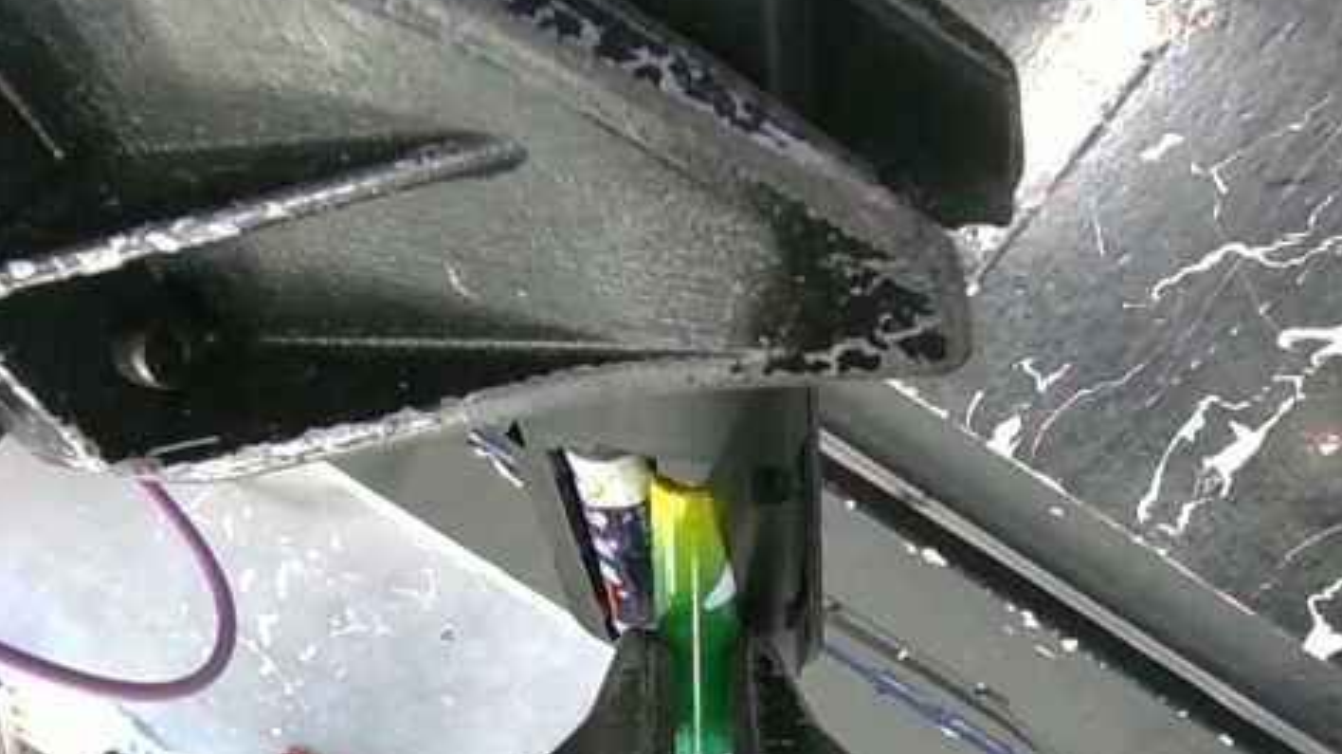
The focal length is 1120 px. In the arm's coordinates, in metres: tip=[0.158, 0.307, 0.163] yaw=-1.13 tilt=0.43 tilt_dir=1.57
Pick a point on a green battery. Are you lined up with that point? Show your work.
Green battery: pixel (698, 593)
Where the gripper would land: (968, 201)
Offset right in the image ≈ 0.000 m
Offset up in the image ≈ 0.017 m (measured in the arm's xy plane; from this camera angle, the point appears below the landing spot)
Image right, in the arm's axes = (cos(yaw), sin(yaw)) = (cos(-1.13), sin(-1.13)) = (0.427, -0.904)
Image up, in the arm's axes = (-sin(yaw), cos(yaw)) = (0.904, 0.427)
Move = offset right · image right + offset up · image up = 0.000 · (0.427, -0.904) + 0.017 · (0.904, 0.427) = (0.015, 0.007) m
Target = tip + move = (0.158, 0.307) + (0.015, 0.007) = (0.173, 0.314) m
Length of the move = √(0.015² + 0.007²) = 0.017 m
Lined up (within 0.02 m)? 0.017 < 0.02, so yes
